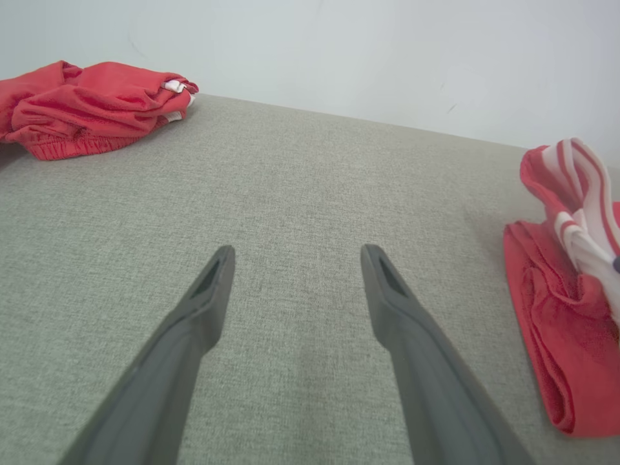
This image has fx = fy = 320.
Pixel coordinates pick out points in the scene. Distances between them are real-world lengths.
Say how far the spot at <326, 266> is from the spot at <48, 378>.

0.158 meters.

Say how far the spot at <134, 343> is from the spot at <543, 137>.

0.764 meters.

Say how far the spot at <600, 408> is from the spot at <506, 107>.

0.589 meters.

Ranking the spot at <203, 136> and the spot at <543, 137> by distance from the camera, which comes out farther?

The spot at <543, 137>.

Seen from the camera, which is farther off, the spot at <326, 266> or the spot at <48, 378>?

The spot at <326, 266>.

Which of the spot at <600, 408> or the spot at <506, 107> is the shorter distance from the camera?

The spot at <600, 408>.

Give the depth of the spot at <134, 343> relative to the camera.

0.151 meters.

